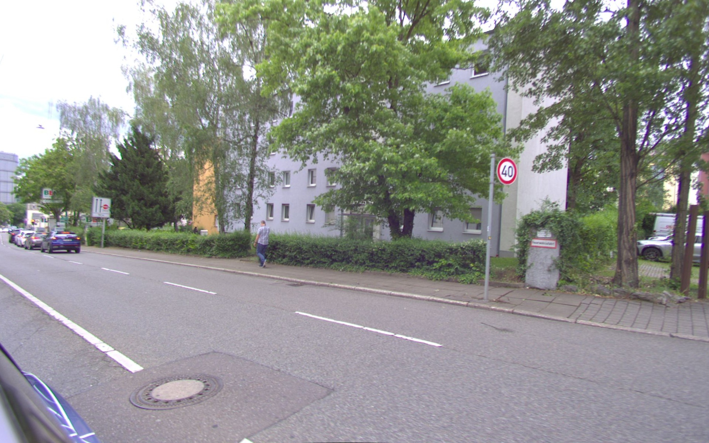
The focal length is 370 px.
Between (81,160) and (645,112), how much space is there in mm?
46444

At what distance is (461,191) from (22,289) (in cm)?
1368

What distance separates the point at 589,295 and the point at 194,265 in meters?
14.6

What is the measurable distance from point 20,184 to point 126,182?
107ft

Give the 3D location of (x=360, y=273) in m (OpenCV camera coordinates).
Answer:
(0.41, 1.77, 12.64)

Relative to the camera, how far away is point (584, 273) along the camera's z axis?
9203 millimetres

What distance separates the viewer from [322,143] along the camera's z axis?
12.2 metres

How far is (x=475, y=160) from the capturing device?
1254 cm

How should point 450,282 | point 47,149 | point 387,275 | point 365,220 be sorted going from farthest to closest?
point 47,149
point 365,220
point 387,275
point 450,282

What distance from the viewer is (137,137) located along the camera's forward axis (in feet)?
104

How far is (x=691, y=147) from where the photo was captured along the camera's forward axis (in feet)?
31.4

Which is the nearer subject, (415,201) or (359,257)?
(415,201)

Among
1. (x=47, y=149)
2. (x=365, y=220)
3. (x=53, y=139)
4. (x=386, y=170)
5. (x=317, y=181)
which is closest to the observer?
(x=386, y=170)

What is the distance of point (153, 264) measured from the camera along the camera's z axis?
16948 mm

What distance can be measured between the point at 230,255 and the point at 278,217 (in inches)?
456

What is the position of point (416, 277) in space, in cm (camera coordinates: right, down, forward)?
(207, 171, 1127)

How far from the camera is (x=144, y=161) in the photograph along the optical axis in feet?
105

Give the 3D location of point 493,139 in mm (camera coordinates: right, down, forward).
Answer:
(4896, -2645, 12456)

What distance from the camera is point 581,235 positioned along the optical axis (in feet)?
28.8

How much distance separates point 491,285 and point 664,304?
3466 millimetres

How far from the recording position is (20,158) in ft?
172

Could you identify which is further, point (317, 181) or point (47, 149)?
point (47, 149)

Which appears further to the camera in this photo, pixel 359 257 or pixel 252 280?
pixel 359 257
